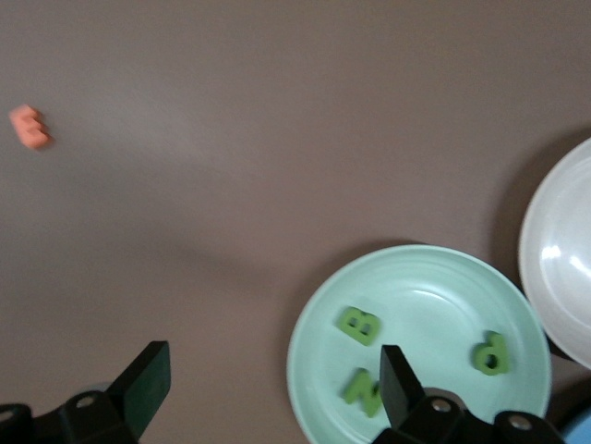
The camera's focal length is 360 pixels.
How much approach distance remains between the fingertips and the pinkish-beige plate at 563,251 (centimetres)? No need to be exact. 12 centimeters.
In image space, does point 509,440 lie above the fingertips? No.
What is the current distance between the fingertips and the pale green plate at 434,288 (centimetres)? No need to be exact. 17 centimeters.
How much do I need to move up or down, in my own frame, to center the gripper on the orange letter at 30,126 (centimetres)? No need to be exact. Up: 14 centimeters.
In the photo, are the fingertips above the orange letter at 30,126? No.
